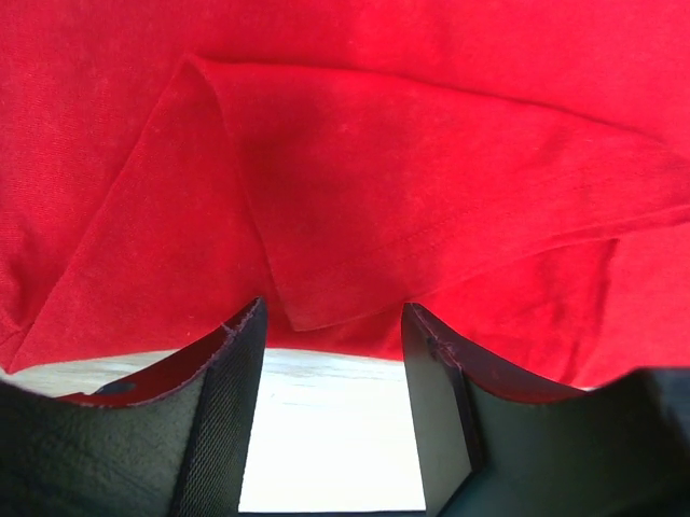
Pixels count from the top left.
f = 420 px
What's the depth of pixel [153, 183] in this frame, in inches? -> 5.0 inches.
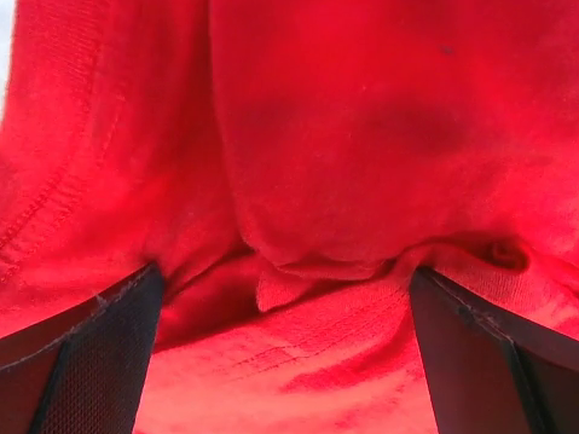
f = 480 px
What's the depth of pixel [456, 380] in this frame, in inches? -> 4.4 inches.
